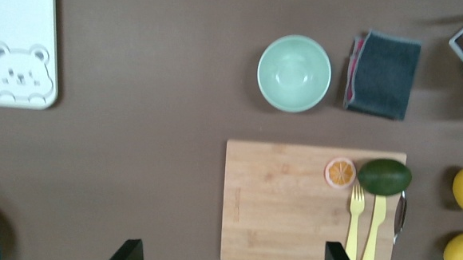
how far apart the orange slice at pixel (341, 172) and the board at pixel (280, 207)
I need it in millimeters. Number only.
129

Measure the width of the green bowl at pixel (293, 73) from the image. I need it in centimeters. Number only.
12.0

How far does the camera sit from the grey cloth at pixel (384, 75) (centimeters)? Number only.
53.4

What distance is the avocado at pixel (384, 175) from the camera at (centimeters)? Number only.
50.6

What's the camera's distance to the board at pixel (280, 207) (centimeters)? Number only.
57.8

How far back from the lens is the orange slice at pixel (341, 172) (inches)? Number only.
22.1

